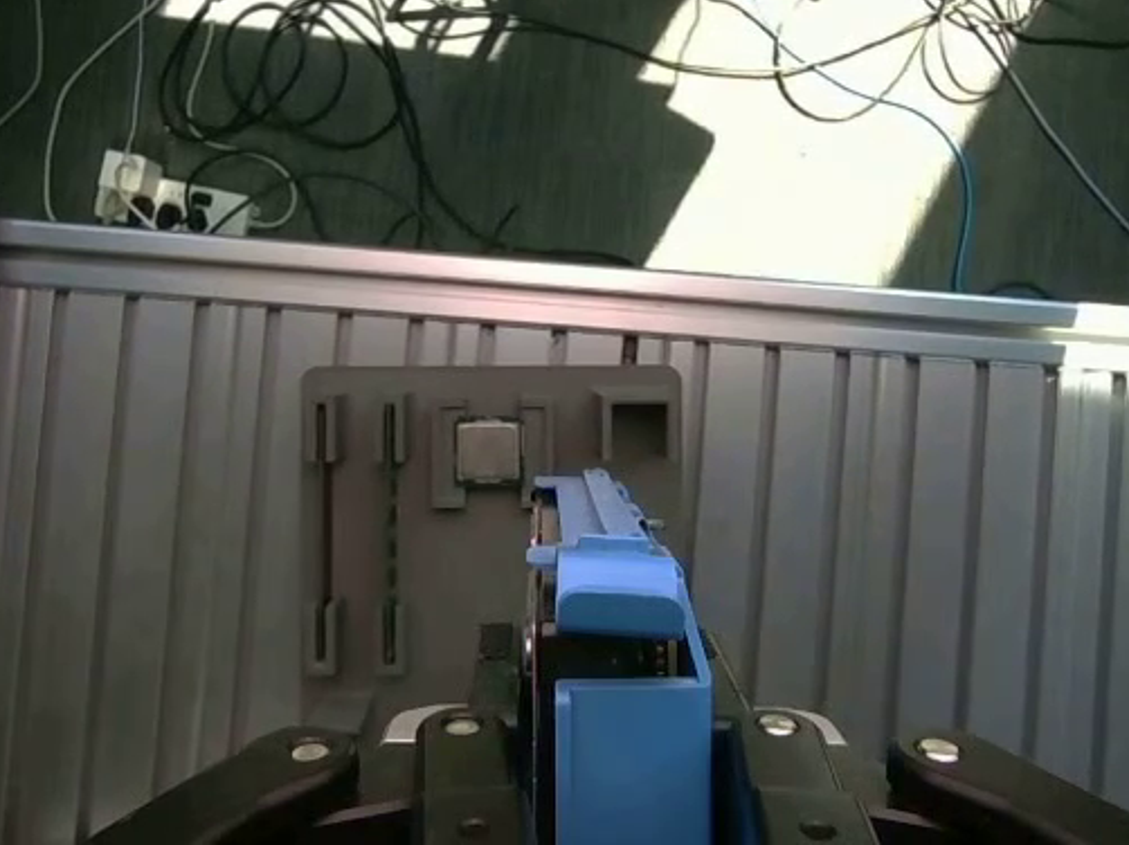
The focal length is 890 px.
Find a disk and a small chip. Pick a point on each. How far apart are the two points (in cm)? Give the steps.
Disk: pixel (612, 610), depth ~ 12.3 cm
Small chip: pixel (482, 448), depth ~ 47.4 cm
Difference across the image ~ 5.1 cm
Depth difference = 47.4 - 12.3 = 35.1 cm
Distance = sqrt(difference across the image**2 + depth difference**2) = sqrt(5.1**2 + 35.1**2) = 35.5 cm
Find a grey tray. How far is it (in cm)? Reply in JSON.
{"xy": [367, 511], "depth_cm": 48.0}
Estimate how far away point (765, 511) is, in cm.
49.6
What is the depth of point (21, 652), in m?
0.486
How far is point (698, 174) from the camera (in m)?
1.370
